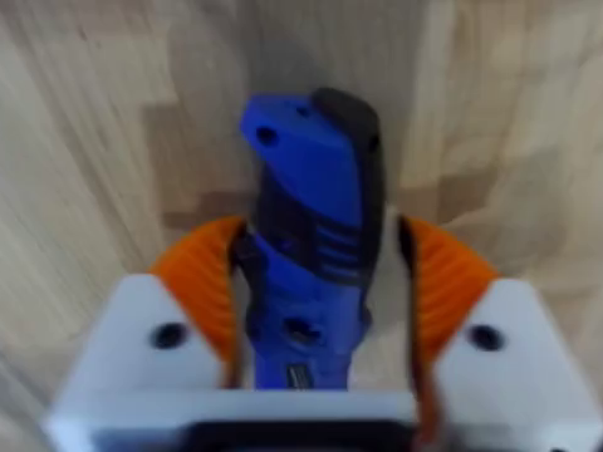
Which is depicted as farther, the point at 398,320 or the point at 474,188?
the point at 398,320

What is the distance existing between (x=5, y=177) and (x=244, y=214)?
89 mm

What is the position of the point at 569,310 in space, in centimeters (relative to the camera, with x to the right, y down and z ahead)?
(14.8, 4.7, 24.7)

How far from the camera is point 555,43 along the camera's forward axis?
5.95 inches

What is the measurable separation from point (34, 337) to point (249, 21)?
19.1 cm

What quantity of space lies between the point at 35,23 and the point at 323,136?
0.094 metres

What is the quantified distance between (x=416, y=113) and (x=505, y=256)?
0.094 meters

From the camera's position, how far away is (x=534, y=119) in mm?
170

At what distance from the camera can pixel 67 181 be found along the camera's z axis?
7.03 inches

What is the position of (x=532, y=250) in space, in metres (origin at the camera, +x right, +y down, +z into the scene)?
(0.110, 0.012, 0.215)

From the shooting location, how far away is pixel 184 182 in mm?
181

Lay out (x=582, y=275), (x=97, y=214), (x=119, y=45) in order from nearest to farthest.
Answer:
(x=119, y=45) < (x=97, y=214) < (x=582, y=275)

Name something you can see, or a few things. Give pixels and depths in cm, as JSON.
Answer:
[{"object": "screwdriver", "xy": [310, 239], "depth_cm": 17.4}]

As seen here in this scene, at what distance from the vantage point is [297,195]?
0.167 m

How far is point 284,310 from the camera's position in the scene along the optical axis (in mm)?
190

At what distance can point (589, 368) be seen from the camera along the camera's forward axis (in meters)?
0.286

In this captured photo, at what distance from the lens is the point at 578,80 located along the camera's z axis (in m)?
0.160

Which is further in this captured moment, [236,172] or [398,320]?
[398,320]
